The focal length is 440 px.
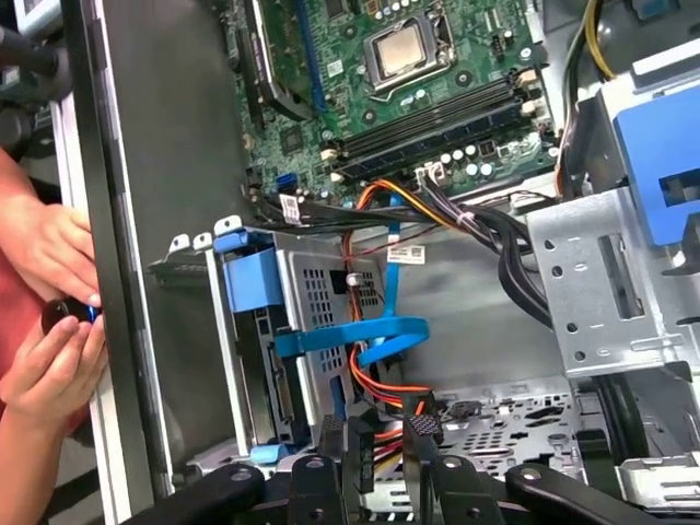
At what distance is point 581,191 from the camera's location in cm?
23.1

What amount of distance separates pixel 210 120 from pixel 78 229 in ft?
0.793

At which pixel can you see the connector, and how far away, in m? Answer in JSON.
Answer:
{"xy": [361, 443], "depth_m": 0.154}

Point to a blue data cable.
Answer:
(350,338)

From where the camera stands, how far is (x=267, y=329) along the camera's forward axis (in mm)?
217

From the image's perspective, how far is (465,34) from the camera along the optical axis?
1.033ft

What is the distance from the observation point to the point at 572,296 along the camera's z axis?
0.152m

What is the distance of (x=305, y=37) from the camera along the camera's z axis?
0.359 metres

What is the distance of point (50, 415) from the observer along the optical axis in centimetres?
45.6

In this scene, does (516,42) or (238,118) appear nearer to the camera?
(516,42)

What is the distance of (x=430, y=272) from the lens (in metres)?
0.340

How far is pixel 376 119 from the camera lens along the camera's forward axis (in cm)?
34.2

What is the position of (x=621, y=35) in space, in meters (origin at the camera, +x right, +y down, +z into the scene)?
(0.179, -0.153, 0.281)

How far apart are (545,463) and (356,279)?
0.481ft

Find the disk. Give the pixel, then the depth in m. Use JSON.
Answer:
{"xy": [254, 287], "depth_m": 0.215}

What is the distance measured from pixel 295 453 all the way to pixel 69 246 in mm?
405

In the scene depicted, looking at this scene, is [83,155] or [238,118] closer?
[83,155]

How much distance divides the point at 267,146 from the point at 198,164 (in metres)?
0.079

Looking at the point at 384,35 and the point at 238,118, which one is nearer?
the point at 384,35

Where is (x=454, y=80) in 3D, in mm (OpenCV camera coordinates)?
(78, -139, 317)
